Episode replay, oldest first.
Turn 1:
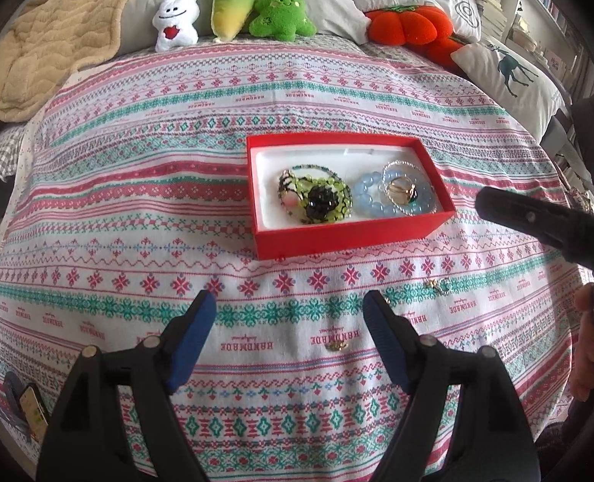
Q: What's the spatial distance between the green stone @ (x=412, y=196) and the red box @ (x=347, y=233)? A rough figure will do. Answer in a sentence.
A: The segment joining the green stone @ (x=412, y=196) and the red box @ (x=347, y=233) has a length of 8 cm.
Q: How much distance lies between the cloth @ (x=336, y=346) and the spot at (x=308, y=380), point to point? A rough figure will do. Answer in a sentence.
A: The segment joining the cloth @ (x=336, y=346) and the spot at (x=308, y=380) has a length of 4 cm.
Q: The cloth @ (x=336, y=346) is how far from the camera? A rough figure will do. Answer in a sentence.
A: The distance between the lens and the cloth @ (x=336, y=346) is 17 cm.
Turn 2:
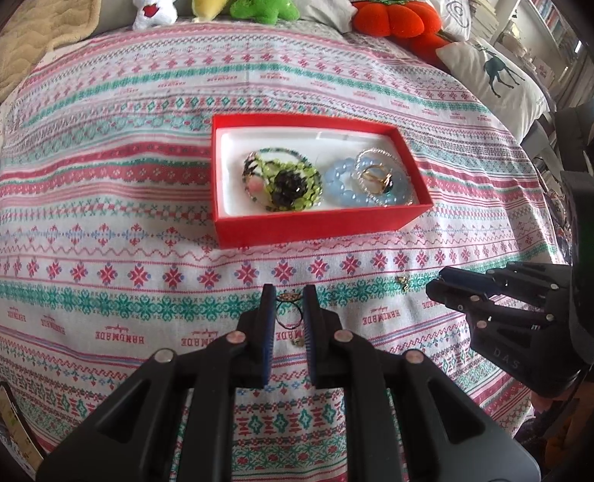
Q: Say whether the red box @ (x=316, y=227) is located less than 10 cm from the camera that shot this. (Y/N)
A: N.
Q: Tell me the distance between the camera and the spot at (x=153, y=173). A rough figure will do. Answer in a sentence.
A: From the lens, the spot at (x=153, y=173) is about 18 cm away.
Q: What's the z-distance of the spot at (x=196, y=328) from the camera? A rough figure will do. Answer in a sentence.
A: The spot at (x=196, y=328) appears at a camera distance of 15 cm.
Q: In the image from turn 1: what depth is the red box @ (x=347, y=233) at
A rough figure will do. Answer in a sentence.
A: The camera depth at the red box @ (x=347, y=233) is 17 cm.
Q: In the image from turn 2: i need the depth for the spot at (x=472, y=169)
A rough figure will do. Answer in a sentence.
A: The camera depth at the spot at (x=472, y=169) is 32 cm.
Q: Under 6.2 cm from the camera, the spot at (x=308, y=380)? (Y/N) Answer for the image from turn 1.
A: N.
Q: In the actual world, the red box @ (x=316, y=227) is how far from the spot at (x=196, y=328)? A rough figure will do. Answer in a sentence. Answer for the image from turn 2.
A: The real-world distance between the red box @ (x=316, y=227) and the spot at (x=196, y=328) is approximately 11 cm.
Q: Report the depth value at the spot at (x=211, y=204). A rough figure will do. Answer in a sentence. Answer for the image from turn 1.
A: Measured from the camera, the spot at (x=211, y=204) is 21 cm away.
